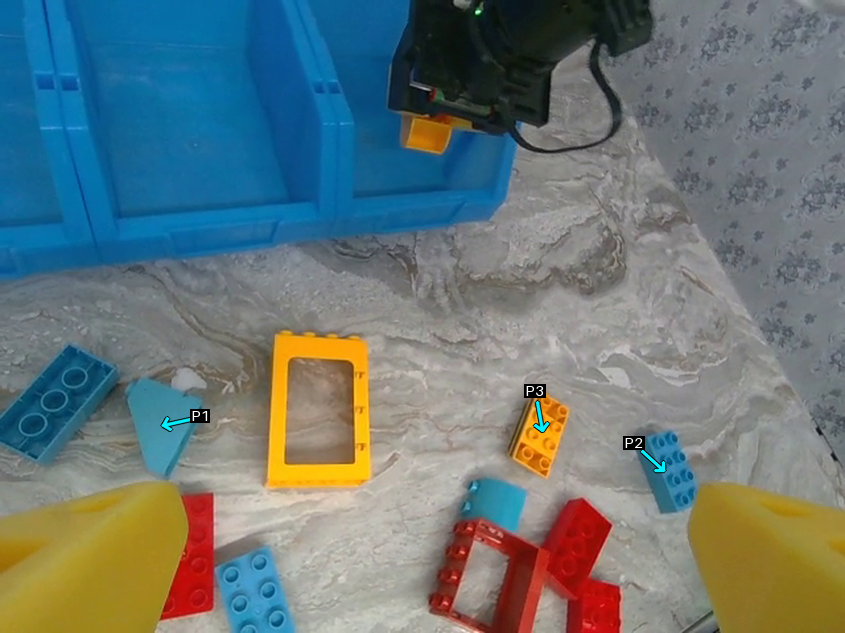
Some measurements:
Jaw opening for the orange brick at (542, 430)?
It measures about 36 millimetres.

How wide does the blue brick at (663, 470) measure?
Probably around 36 millimetres.

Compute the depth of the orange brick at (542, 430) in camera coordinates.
Looks like 406 millimetres.

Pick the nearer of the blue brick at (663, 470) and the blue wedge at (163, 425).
Should be the blue wedge.

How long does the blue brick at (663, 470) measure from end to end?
65 millimetres end to end.

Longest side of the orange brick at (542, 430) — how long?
About 60 millimetres.

